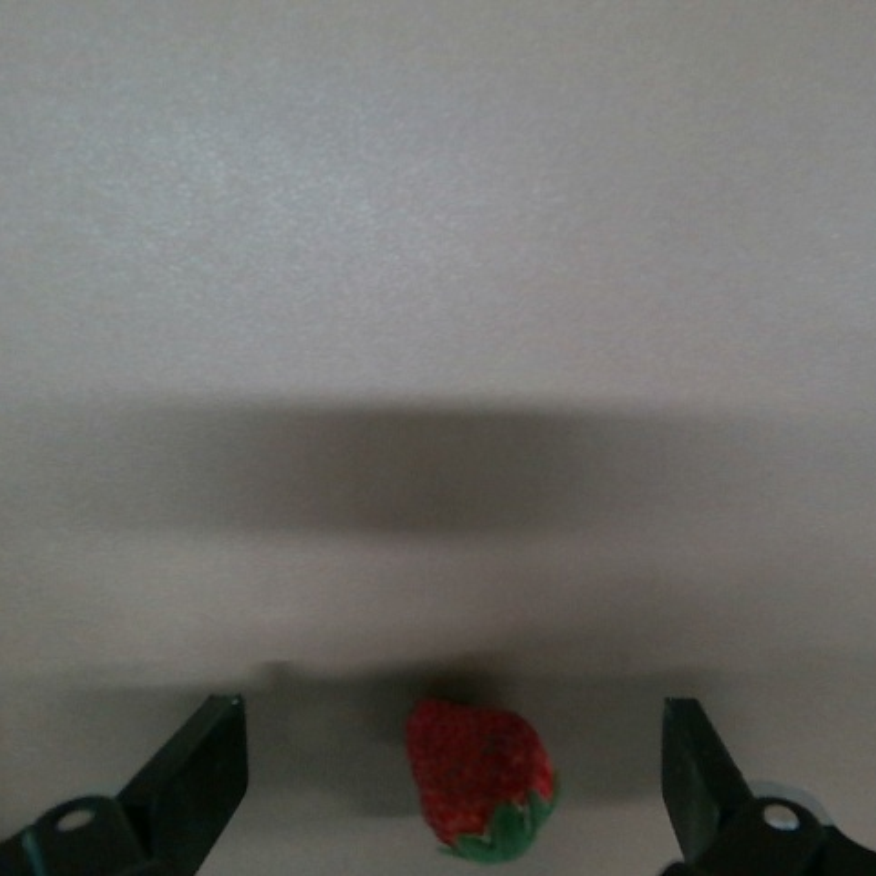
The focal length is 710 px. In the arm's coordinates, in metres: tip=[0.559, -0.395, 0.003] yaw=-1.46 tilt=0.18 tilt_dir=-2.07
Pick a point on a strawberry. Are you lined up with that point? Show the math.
Strawberry: at (484, 774)
Where the gripper would land: (455, 713)
Gap right in the picture ≈ 0.005 m
Gap up in the picture ≈ -0.005 m
Picture right, in the arm's axes = (cos(yaw), sin(yaw)) = (cos(-1.46), sin(-1.46)) = (0.111, -0.994)
Picture up, in the arm's axes = (-sin(yaw), cos(yaw)) = (0.994, 0.111)
Move = gap right × picture right + gap up × picture up = 0.005 × (0.111, -0.994) + (-0.005) × (0.994, 0.111) = (-0.004, -0.006) m
Goal = tip + move = (0.559, -0.395) + (-0.004, -0.006) = (0.555, -0.401) m
Distance to move = √((-0.004)² + (-0.006)²) = 0.007 m
Lined up (within 0.02 m)? 0.007 < 0.02, so yes
